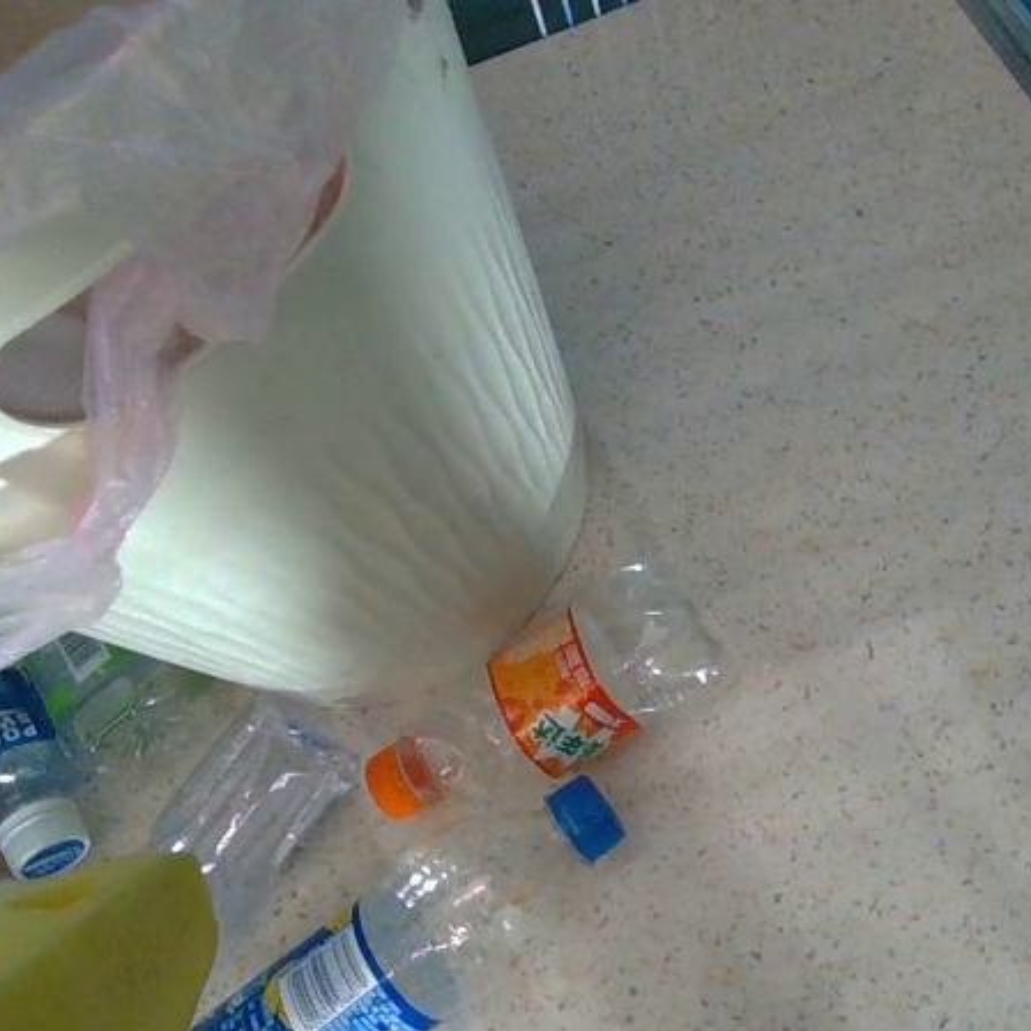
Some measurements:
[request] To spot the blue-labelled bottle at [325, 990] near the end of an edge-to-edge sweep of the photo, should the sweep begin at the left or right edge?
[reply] right
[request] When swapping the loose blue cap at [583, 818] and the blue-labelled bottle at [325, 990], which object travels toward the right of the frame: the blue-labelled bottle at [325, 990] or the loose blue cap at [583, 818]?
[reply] the blue-labelled bottle
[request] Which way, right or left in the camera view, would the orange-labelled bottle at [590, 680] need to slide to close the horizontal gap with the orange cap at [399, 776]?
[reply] left
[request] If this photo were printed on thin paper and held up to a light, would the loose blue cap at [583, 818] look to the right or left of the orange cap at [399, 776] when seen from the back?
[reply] left
